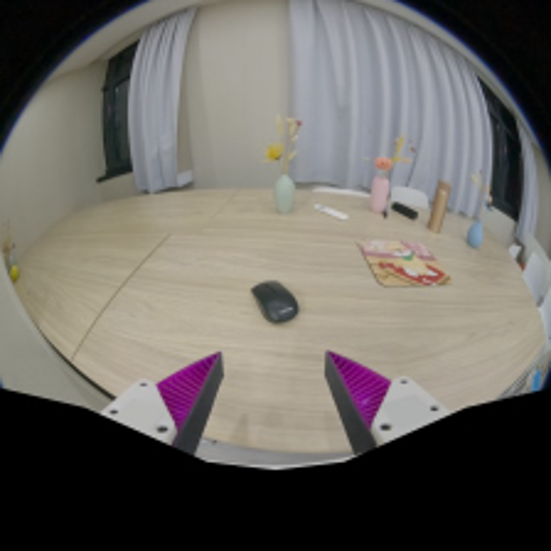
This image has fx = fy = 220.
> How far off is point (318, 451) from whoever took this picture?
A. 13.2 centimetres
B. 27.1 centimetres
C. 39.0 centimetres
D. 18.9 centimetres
D
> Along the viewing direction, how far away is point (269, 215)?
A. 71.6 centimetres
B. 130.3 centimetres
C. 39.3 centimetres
A
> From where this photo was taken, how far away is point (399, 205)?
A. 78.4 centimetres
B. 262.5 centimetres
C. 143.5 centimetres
A
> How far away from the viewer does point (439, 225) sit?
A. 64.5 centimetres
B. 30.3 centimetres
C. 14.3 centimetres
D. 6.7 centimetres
A
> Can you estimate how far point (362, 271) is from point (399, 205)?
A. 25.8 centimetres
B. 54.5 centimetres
B
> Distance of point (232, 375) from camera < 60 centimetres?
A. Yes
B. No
A
